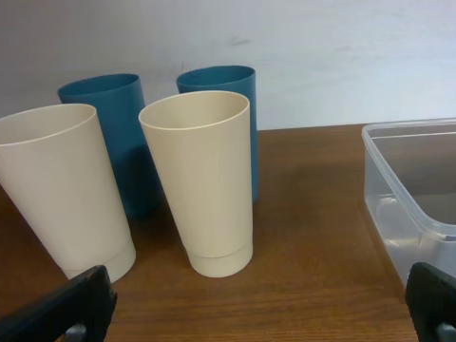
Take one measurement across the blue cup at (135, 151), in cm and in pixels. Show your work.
Real size ≈ 17.1 cm
Edges: (93, 77), (161, 196)
Size in the image = √((161 − 93)² + (196 − 77)²) = 137 px
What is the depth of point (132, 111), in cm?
34.7
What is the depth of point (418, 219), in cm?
22.4
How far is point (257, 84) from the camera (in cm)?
58.3
